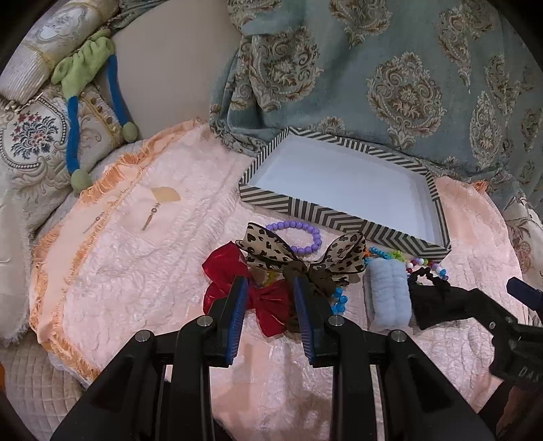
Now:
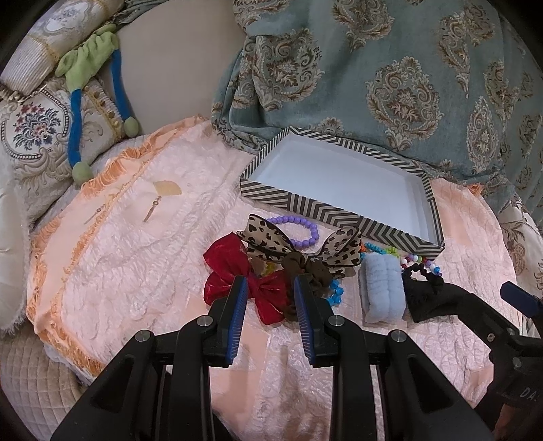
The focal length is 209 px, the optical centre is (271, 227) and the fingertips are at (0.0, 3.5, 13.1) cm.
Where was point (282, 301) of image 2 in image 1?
[284, 311]
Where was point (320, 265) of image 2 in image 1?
[323, 272]
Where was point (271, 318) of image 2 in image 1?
[273, 329]
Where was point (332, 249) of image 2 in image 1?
[335, 256]
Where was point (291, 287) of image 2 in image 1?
[292, 294]
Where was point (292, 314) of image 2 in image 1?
[295, 325]
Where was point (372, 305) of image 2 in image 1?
[377, 313]
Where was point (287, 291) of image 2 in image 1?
[289, 303]
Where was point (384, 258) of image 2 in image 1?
[390, 263]
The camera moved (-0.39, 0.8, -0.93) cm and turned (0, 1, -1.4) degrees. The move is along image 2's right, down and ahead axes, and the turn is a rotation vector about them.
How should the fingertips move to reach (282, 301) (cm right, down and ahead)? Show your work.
Same point in image 1: (284, 311)
Lens distortion: too large to triangulate
Depth ~ 18.8 cm
Right of the camera ~ 1.0 cm
Down from the camera ~ 6.9 cm
Offset = (right, down, depth) - fingertips = (1.0, 6.9, 18.8) - (0.0, 3.5, 13.1) = (1.0, 3.4, 5.7) cm
Between the fingers? no
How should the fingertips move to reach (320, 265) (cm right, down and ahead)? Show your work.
Same point in image 1: (323, 272)
Lens distortion: small
Corrected for the turn = (323, 272) rotated by (0, -1, 1.4) degrees = (318, 273)
Shift in y = 273 - 265 = 8 px, too small to triangulate
Depth ~ 21.6 cm
Right of the camera ~ 5.2 cm
Down from the camera ~ 4.0 cm
Offset = (right, down, depth) - fingertips = (5.2, 4.0, 21.6) - (0.0, 3.5, 13.1) = (5.2, 0.5, 8.5) cm
Between the fingers? no
